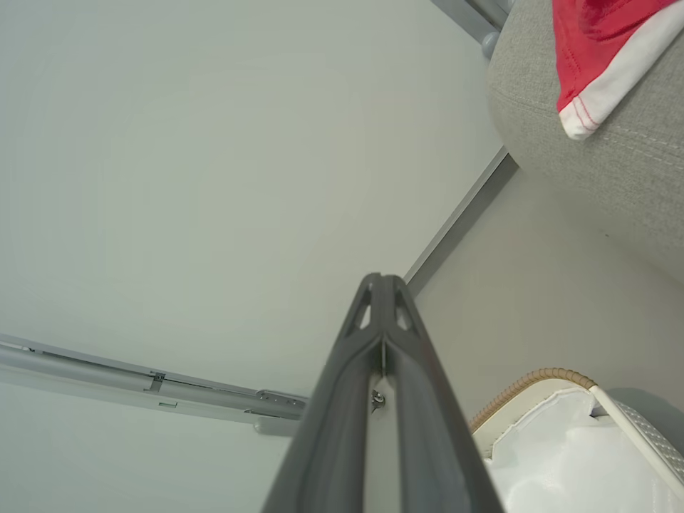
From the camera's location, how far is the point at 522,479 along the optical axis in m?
0.414

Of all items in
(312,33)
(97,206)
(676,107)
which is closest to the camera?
(676,107)

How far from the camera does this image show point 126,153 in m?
0.647

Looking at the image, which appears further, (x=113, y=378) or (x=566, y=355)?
(x=113, y=378)

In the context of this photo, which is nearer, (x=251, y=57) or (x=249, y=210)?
(x=251, y=57)

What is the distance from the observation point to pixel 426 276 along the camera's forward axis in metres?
0.864

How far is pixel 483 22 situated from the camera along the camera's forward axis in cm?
57.2

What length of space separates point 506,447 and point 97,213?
78.6 cm

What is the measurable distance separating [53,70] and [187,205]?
270 millimetres

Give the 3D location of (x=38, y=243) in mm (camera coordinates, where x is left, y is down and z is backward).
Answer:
(574, -24, -703)

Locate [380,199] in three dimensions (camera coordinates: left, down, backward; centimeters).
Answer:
(-8.0, -11.6, -73.4)

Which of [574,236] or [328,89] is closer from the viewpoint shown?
[574,236]

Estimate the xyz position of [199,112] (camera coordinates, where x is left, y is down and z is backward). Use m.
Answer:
(0.238, -0.239, -0.630)

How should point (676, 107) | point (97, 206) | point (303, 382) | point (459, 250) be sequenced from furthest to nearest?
point (303, 382)
point (459, 250)
point (97, 206)
point (676, 107)

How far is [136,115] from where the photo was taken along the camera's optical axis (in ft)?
2.034

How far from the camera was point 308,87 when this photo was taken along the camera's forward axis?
2.043ft

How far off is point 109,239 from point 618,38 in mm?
809

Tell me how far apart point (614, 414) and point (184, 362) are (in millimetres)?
907

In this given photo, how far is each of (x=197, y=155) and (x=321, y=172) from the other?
22.0cm

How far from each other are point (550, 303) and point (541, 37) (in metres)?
0.393

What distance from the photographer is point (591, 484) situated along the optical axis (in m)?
0.351

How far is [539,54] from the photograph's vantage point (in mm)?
279

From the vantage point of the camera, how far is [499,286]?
649mm
